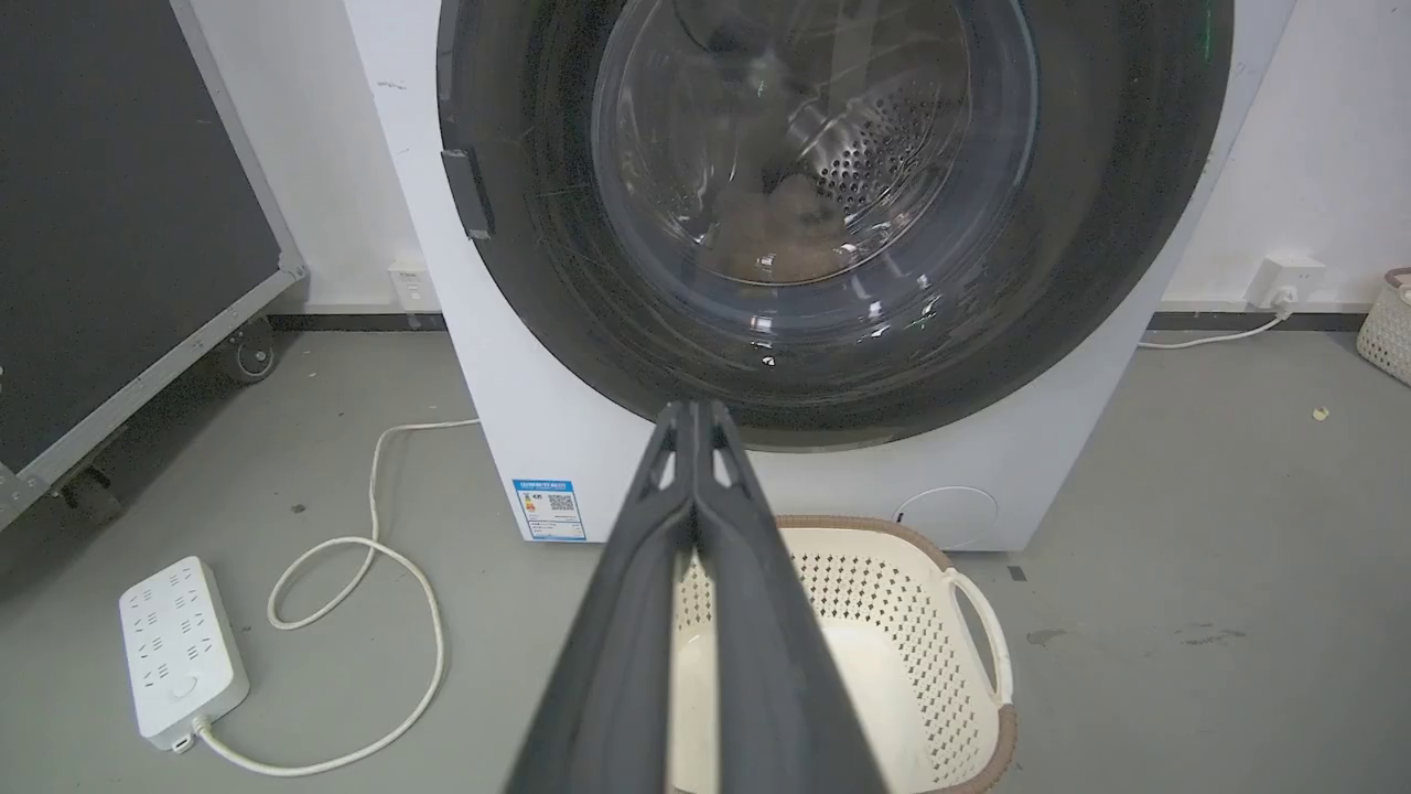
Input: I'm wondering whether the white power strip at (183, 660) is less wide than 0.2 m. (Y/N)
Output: Y
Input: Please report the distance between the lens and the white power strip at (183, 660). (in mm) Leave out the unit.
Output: 564
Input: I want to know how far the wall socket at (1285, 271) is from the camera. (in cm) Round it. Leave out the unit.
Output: 94
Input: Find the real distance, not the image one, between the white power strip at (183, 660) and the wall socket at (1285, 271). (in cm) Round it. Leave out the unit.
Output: 177
